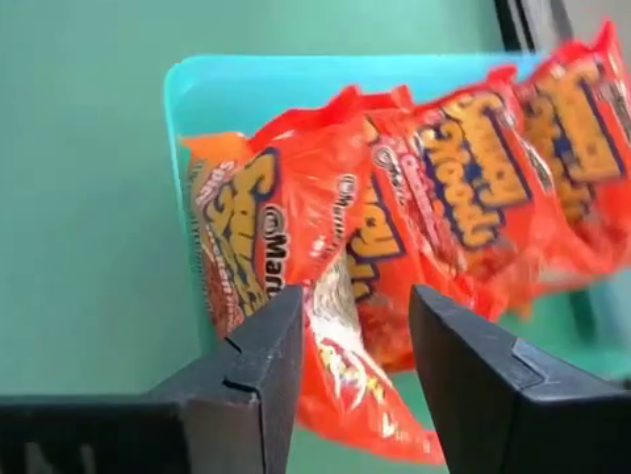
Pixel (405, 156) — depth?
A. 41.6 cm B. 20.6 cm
B
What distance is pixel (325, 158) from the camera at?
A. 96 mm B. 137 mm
B
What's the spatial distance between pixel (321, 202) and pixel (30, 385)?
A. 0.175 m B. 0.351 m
A
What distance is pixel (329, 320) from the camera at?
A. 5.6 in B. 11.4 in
A
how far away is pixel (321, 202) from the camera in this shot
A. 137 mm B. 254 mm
A
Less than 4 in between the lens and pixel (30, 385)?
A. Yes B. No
B
